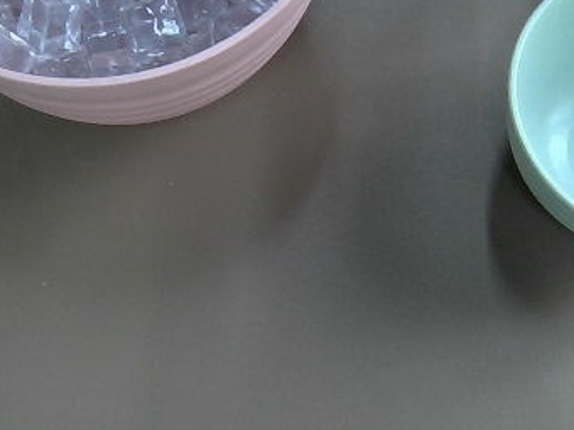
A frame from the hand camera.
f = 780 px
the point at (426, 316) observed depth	35.2 centimeters.
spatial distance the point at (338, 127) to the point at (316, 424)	14.3 centimeters.
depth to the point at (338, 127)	38.6 centimeters.
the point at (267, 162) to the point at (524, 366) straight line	15.0 centimeters.
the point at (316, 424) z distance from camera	33.5 centimeters.
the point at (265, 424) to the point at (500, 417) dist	10.1 centimeters.
